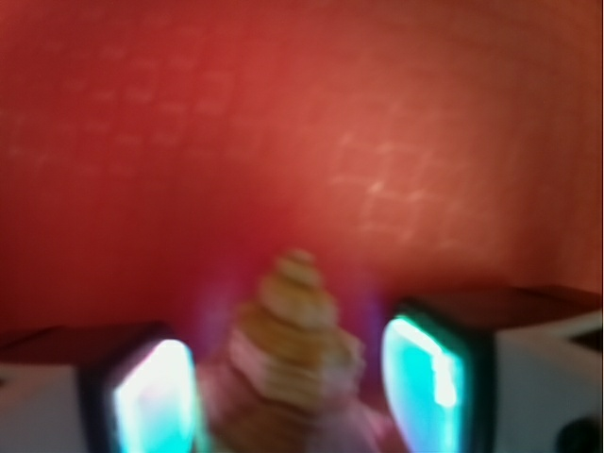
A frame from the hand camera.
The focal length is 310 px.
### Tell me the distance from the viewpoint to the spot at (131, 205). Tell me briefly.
About 76 millimeters from the camera.

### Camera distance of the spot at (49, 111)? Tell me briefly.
74 millimeters or so.

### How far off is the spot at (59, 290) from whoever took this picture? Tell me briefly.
78 millimeters.

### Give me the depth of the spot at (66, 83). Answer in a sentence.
I'd say 74 millimeters.

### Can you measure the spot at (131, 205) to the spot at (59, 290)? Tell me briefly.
Straight line: 30 millimeters.

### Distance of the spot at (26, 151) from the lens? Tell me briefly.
75 millimeters or so.

